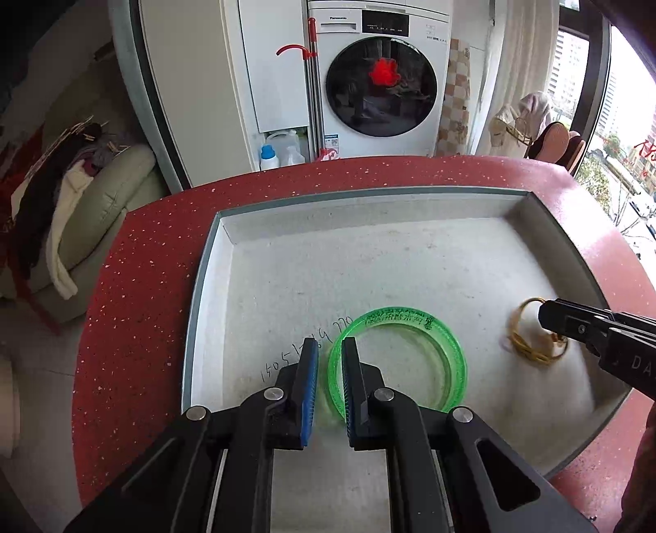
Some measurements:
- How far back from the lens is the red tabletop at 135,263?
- Approximately 20.0 centimeters.
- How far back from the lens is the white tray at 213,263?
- Approximately 15.3 centimeters.
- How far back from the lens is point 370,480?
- Approximately 9.8 centimeters.
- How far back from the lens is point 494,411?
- Approximately 11.1 centimeters.
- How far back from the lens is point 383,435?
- Approximately 6.3 centimeters.
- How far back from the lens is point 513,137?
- Approximately 65.7 centimeters.
